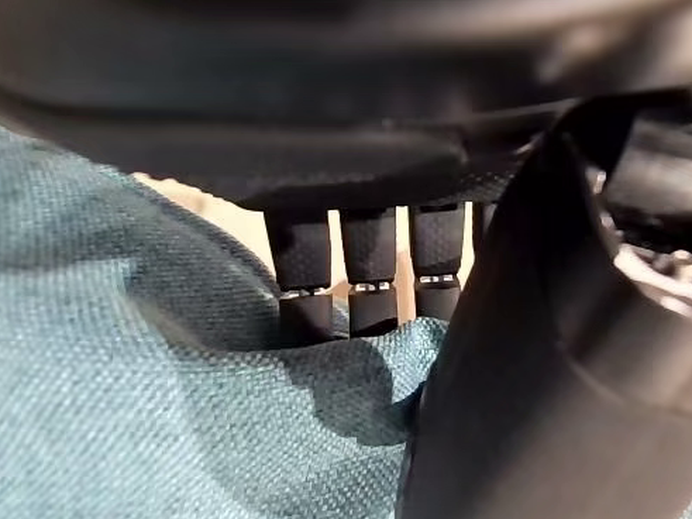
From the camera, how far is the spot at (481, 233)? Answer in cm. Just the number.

11.8

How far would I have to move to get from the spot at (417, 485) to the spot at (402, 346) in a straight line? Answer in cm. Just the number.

3.2

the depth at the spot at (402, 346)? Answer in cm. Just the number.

10.6

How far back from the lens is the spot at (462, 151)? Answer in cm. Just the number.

7.0

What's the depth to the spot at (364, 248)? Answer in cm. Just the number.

12.2

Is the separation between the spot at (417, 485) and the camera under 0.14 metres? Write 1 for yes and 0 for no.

1

